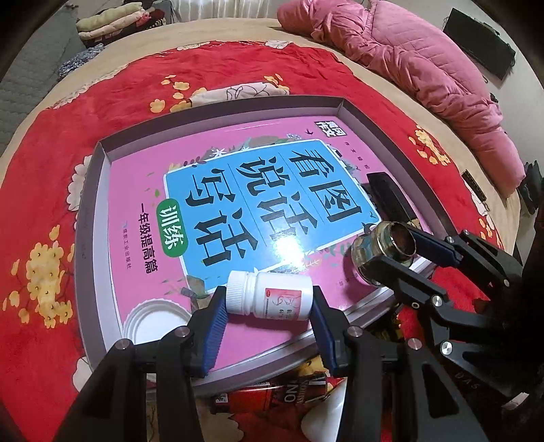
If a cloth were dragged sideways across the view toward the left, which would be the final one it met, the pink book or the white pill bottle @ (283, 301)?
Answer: The pink book.
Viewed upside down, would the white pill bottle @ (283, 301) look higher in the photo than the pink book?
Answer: Yes.
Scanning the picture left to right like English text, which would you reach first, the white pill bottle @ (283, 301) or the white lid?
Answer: The white lid.
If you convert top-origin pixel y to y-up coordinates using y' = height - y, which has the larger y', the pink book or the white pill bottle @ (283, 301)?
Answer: The pink book.
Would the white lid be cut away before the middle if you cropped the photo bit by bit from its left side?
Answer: Yes.
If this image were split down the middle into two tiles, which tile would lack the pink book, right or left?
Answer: Right.
